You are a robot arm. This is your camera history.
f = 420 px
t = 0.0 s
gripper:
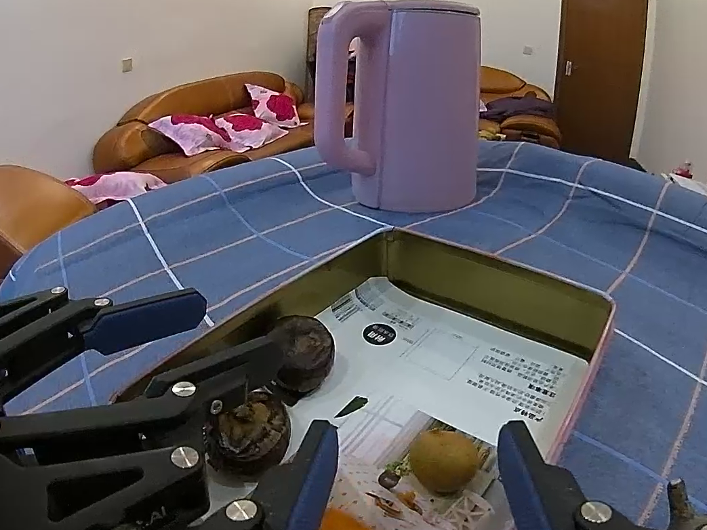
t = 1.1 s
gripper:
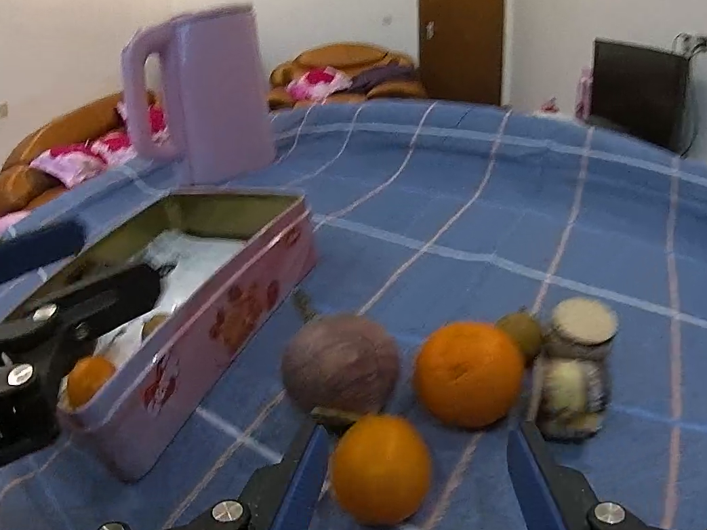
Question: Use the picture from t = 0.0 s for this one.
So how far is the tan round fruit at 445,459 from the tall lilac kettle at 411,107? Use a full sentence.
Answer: A string stretched from the tan round fruit at 445,459 to the tall lilac kettle at 411,107 would measure 0.321 m.

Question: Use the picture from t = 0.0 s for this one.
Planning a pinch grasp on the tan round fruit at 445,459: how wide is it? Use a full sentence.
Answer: The width of the tan round fruit at 445,459 is 0.027 m.

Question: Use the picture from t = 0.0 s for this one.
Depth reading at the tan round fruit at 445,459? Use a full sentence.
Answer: Seen from the camera, the tan round fruit at 445,459 lies at a depth of 0.154 m.

